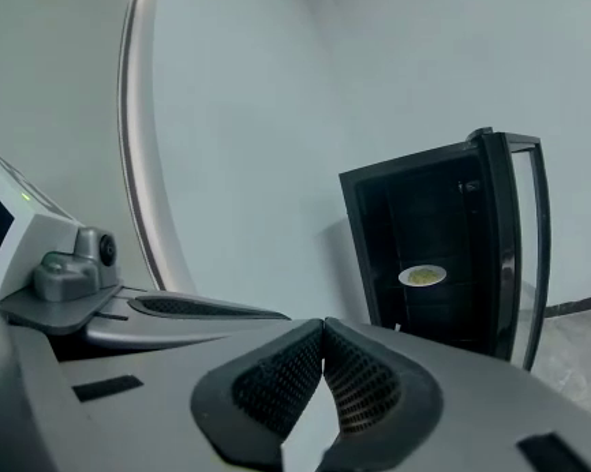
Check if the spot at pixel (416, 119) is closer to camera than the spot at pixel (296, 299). No
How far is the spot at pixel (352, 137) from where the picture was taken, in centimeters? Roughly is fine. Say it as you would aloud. One hundred ten centimetres
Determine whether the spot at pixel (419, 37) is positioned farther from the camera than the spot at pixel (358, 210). Yes
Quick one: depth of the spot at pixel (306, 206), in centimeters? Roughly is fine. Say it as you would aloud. Seventy-three centimetres
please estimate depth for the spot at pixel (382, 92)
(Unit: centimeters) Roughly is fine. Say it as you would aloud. Ninety-one centimetres
